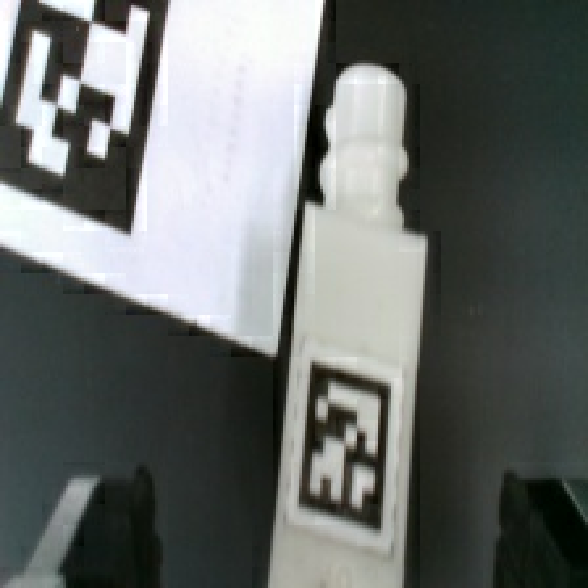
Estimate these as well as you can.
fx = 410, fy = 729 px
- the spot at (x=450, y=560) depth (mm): 127
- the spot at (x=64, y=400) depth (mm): 129
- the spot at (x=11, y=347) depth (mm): 130
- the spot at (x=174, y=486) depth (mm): 127
